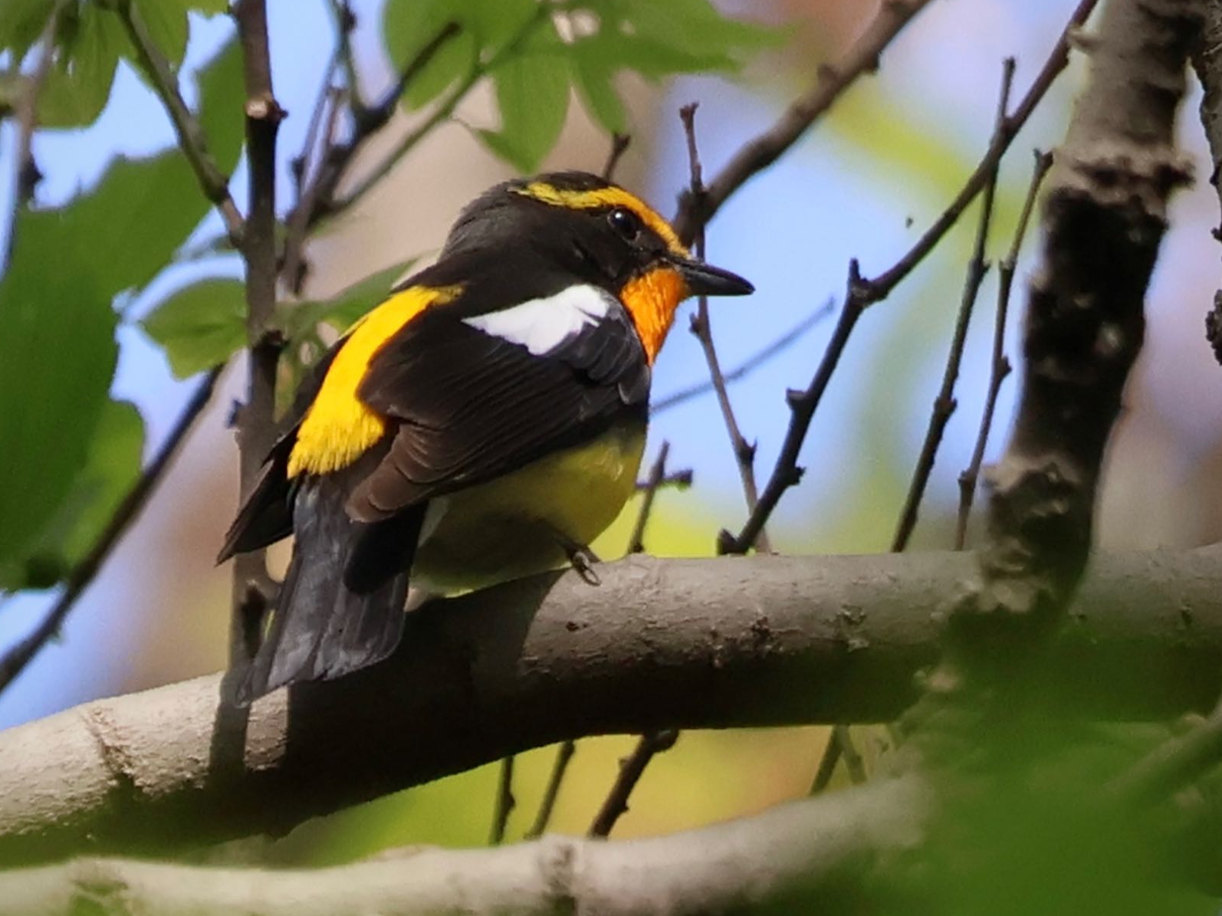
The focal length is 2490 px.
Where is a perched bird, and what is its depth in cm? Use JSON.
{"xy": [471, 417], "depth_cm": 42.1}
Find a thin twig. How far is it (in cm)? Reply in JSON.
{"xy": [903, 270], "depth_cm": 42.4}
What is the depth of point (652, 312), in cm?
54.4
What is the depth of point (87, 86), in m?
0.408
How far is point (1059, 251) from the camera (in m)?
0.251
